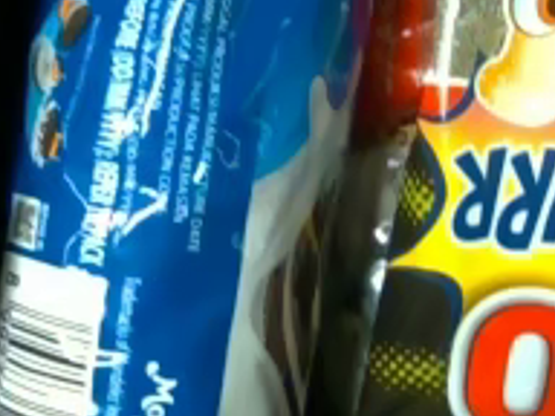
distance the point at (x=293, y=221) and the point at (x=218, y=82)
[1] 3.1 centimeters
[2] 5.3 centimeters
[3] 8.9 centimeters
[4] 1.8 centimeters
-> 4
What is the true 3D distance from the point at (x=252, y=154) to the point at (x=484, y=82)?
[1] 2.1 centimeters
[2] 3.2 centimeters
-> 2
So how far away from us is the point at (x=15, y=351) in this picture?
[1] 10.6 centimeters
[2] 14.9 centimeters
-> 1
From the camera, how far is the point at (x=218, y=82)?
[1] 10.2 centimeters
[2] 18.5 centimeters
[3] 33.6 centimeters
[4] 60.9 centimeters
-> 1
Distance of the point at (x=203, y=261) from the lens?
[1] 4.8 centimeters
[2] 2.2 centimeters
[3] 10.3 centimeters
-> 3
